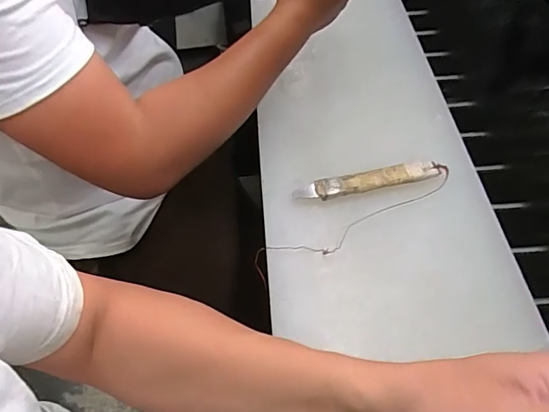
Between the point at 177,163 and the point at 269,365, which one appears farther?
the point at 177,163

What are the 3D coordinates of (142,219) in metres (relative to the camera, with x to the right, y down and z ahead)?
(-0.182, 0.018, 0.632)

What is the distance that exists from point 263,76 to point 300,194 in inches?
5.26

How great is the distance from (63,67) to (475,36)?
69.5 centimetres

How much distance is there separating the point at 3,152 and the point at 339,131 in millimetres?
409

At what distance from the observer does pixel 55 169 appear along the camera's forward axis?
1.875ft

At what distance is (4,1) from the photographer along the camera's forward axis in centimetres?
36.0

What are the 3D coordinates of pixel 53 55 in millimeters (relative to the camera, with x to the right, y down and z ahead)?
(-188, -127, 388)

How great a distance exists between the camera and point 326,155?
0.568 m

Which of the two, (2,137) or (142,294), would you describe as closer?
(142,294)

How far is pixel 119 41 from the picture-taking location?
560mm

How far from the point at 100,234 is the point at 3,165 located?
0.484 feet

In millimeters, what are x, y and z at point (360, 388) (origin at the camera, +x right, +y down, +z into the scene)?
(49, 105, 267)

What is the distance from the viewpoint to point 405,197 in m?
0.507

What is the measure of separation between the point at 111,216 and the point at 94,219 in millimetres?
25

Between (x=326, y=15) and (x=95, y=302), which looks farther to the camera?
(x=326, y=15)

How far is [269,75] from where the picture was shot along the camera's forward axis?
0.518 metres

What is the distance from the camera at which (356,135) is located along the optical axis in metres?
0.592

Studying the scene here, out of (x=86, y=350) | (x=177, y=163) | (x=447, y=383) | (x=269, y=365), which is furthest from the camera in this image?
(x=177, y=163)

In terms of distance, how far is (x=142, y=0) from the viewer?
0.473 metres

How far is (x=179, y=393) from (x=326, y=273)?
19.0 centimetres

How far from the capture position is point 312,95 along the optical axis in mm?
632

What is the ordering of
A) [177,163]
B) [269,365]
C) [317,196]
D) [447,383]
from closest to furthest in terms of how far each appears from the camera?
[447,383] < [269,365] < [177,163] < [317,196]
